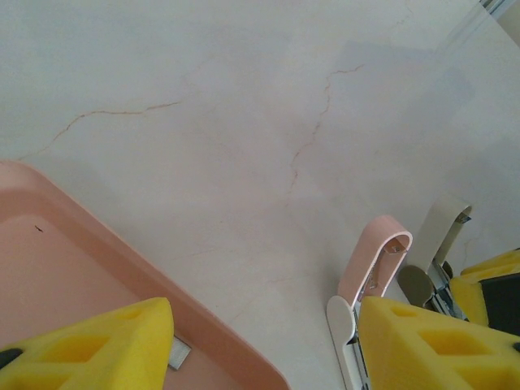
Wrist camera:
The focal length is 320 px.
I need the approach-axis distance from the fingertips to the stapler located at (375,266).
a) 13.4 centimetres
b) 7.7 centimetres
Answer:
b
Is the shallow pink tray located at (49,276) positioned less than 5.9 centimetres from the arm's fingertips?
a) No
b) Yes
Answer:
a
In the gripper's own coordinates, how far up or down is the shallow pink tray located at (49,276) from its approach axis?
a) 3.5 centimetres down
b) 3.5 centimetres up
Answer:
a
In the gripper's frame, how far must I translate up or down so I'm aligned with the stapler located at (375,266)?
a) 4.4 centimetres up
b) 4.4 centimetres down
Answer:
b
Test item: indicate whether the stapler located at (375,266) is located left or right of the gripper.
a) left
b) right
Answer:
b
